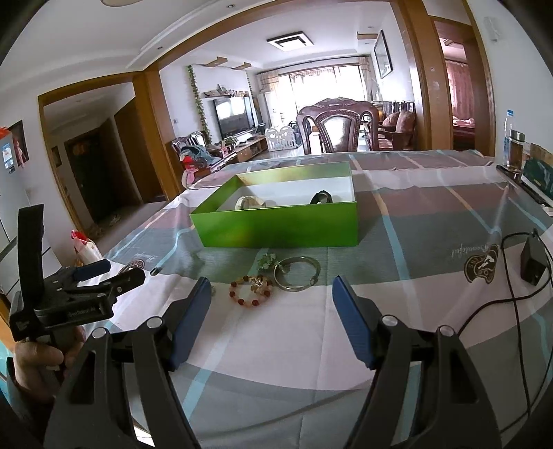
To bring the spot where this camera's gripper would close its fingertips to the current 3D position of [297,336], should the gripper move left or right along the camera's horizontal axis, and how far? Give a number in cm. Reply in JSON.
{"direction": "right", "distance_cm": 2.4}

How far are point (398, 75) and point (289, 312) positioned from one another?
376.2 cm

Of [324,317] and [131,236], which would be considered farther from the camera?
[131,236]

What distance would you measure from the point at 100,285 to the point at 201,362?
0.433 feet

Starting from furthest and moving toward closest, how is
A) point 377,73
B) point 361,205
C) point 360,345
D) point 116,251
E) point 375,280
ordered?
point 377,73 > point 116,251 > point 361,205 > point 375,280 > point 360,345

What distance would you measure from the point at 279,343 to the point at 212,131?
14.631ft

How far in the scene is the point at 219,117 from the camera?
4.134m

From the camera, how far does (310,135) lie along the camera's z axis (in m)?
1.086

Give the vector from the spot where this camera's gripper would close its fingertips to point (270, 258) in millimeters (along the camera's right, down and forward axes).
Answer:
(-5, 12, 183)

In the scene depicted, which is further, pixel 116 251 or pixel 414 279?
pixel 116 251

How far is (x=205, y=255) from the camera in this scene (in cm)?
36.2

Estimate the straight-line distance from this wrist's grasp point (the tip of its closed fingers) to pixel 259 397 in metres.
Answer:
0.123

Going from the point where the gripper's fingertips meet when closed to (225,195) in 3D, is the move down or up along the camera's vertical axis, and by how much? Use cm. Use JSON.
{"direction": "up", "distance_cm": 10.4}

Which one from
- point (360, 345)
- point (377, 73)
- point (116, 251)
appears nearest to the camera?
point (360, 345)

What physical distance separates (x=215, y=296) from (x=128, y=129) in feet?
13.887

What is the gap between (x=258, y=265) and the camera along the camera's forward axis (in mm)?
309

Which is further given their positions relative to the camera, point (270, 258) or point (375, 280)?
point (270, 258)

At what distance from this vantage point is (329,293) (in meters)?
0.241

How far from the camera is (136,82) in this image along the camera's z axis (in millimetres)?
2328

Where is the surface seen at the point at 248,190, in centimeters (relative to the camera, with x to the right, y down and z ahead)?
(-6.2, -8.6, 52.5)

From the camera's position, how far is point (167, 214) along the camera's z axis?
60.4 cm

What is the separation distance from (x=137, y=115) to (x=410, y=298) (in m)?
4.149

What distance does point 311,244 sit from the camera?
12.60 inches

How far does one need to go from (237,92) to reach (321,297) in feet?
18.530

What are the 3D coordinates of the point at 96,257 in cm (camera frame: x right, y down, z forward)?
(-196.1, 36.4, 173.1)

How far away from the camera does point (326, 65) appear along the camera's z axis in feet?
14.741

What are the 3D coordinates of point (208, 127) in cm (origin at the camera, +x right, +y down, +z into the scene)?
(-132.1, -196.8, 384.3)
